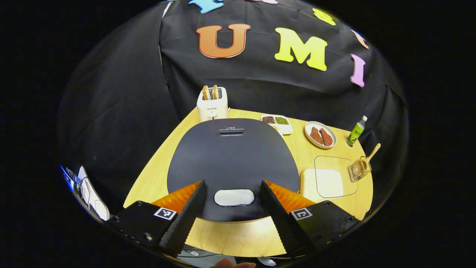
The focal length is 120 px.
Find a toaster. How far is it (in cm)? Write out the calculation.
Location: (212, 107)
Opposite edges: (196, 106), (227, 101)
Size in the image = sqrt((227 - 196)**2 + (106 - 101)**2) = 31 px
Actual size ~ 11.8 cm
Depth = focal length * actual size / size in the image = 120 * 11.8 / 31 = 45.7 cm
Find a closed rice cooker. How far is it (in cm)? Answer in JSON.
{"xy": [230, 160], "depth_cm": 19.3}
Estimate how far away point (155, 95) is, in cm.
66.1
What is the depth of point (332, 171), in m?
0.331
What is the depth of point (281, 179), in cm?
16.4
